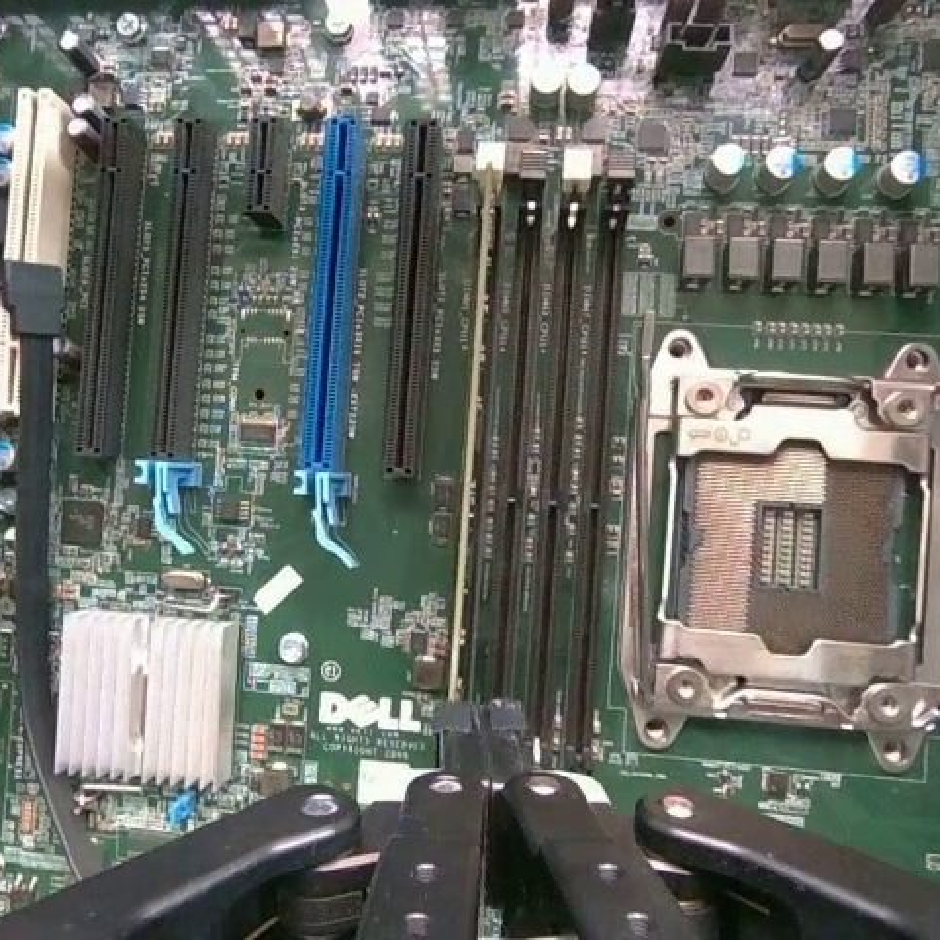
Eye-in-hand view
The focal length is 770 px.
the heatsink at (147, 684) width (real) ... 4.5 centimeters
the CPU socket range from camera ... 18.5 centimeters
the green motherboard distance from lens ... 19.3 centimeters
